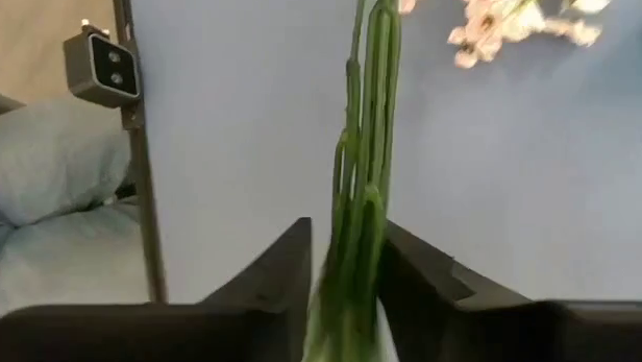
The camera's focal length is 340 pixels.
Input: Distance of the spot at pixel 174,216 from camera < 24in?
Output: Yes
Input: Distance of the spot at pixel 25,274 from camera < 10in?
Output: No
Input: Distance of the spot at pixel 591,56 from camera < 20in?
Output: Yes
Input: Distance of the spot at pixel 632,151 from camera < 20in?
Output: Yes
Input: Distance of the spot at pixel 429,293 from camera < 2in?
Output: No
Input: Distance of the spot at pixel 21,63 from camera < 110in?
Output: Yes
